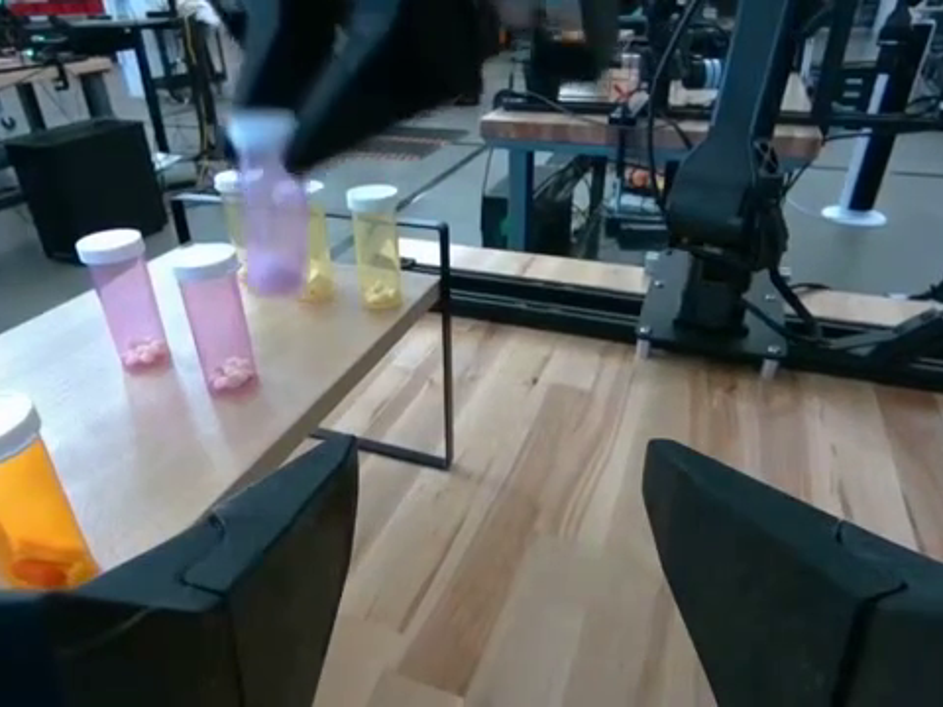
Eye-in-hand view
For the longest reach from an image edge to the pink bottle at <109, 252>, should the arm enter from the right or left edge? right
Someone facing the camera is told to glance toward the pink bottle at <109, 252>. With 12 o'clock straight ahead, should they glance nearer 9 o'clock or 3 o'clock? 3 o'clock
